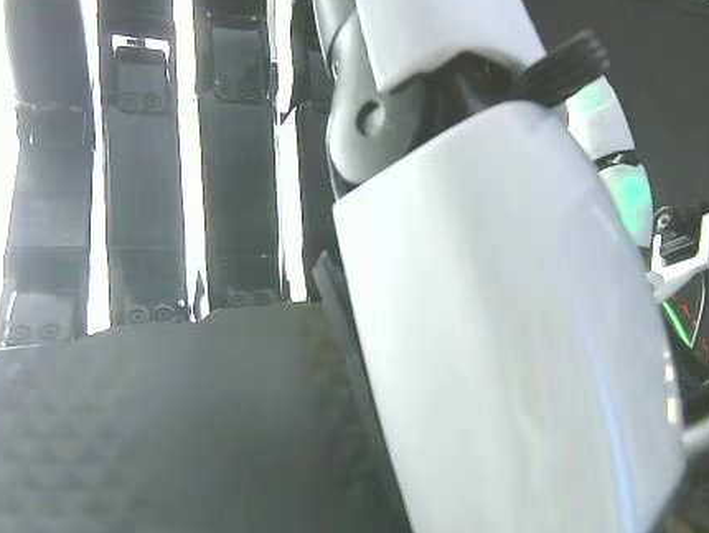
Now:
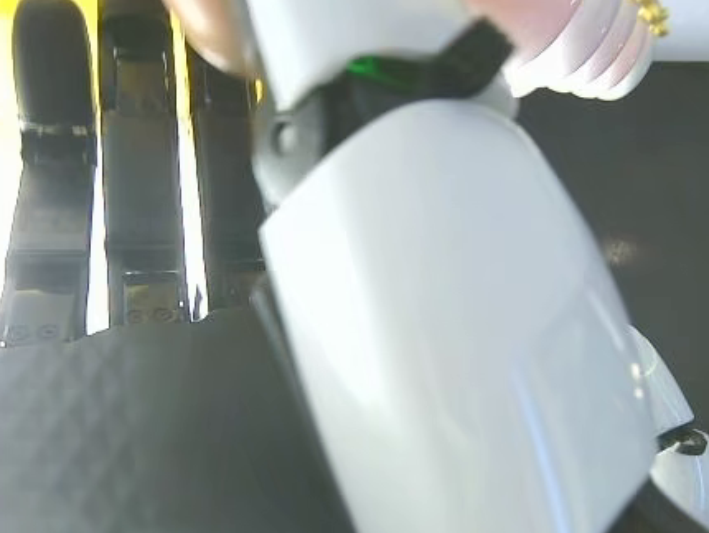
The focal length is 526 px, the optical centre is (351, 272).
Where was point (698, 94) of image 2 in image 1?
[668, 26]
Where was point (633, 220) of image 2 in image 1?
hidden
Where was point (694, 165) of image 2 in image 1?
[655, 91]
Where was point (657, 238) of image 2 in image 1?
hidden
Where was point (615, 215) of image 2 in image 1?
hidden
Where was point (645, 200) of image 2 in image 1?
hidden
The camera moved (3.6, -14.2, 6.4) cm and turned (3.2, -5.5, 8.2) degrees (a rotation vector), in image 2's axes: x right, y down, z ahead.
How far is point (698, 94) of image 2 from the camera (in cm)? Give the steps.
Match in image 1: (668, 26)
Lens distortion: too large to triangulate
Depth ≈ 57.3 cm
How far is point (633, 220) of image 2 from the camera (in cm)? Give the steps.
Match in image 1: hidden, so can't triangulate
Depth ≈ 64.6 cm
